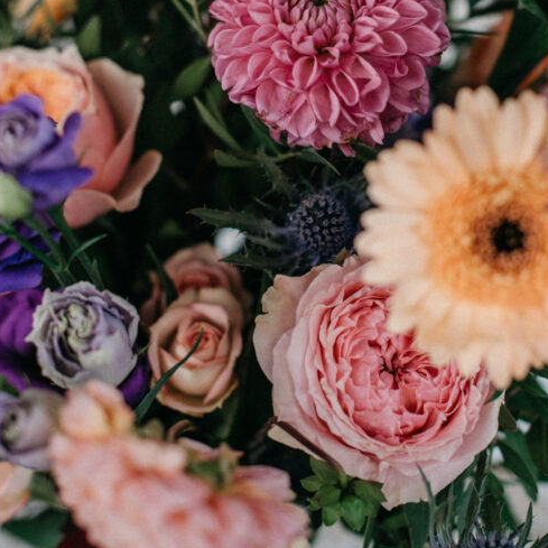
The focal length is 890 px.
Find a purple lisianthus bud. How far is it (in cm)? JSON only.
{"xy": [84, 335], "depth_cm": 32.5}
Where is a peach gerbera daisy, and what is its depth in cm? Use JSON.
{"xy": [488, 240], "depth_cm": 30.5}
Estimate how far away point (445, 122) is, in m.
0.288
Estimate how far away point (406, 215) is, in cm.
29.1
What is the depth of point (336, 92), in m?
0.341
